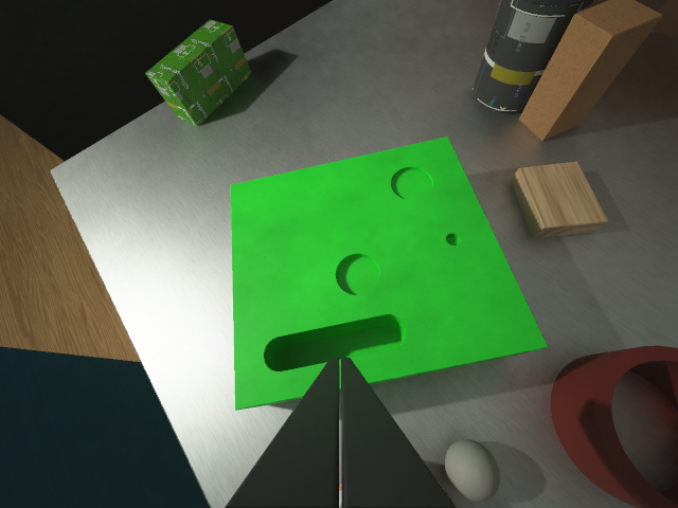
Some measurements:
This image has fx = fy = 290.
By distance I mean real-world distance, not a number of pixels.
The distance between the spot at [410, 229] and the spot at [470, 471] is 15.9 cm.
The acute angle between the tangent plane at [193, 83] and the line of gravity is 0 degrees.
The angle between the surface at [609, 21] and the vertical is 90 degrees.
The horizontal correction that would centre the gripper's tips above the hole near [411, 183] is 15.4 cm.
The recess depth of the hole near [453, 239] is 0.6 cm.
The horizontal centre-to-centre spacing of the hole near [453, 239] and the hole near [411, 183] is 5.8 cm.
